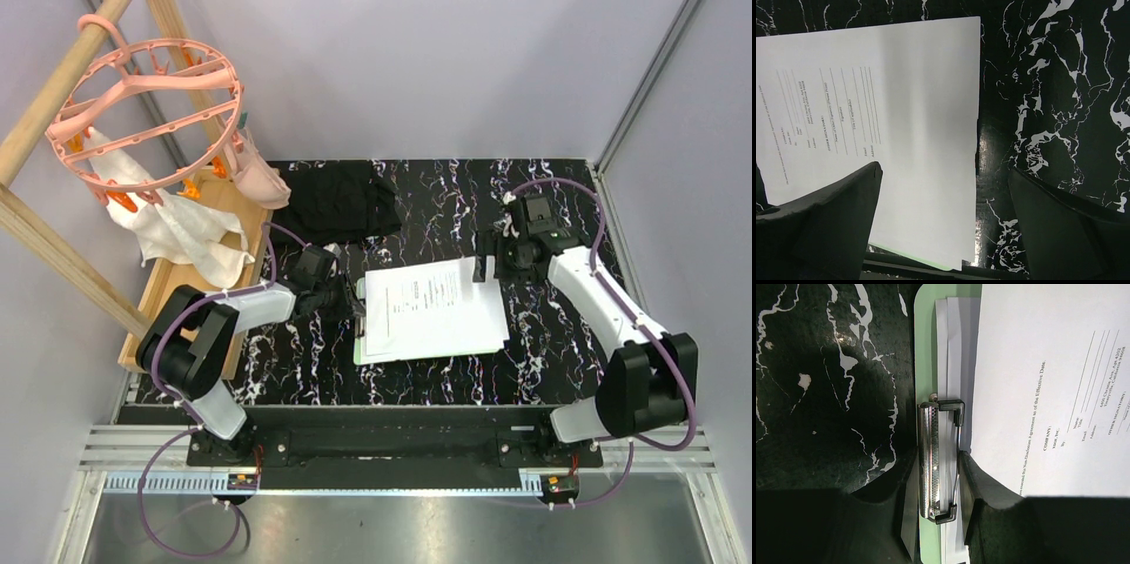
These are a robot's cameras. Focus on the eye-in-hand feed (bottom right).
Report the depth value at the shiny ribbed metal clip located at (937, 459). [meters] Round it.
0.15 m

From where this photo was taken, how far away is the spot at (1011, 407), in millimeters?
161 mm

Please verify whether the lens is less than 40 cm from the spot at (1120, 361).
yes

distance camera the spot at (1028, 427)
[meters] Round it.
0.17 m

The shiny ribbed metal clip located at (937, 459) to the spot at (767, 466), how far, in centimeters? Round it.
9 cm

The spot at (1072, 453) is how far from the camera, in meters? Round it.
0.19 m

